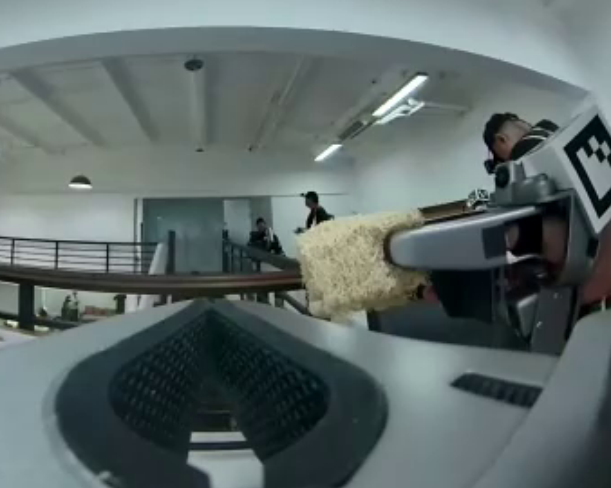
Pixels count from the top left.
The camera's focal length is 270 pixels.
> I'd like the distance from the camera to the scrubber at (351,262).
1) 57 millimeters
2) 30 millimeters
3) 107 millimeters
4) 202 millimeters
4) 202 millimeters
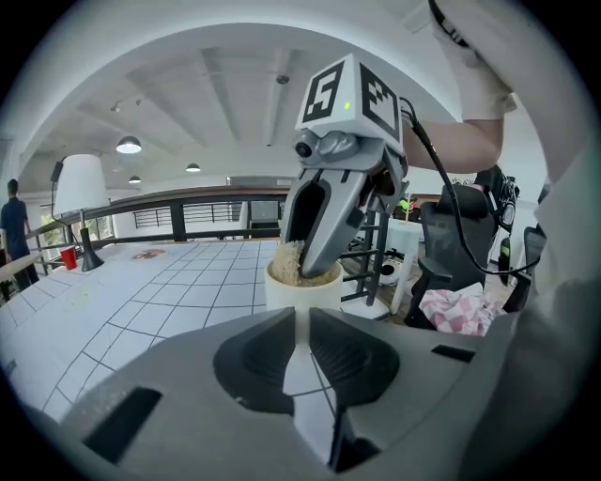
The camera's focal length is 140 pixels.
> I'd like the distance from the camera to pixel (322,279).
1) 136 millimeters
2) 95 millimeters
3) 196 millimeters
1) 136 millimeters
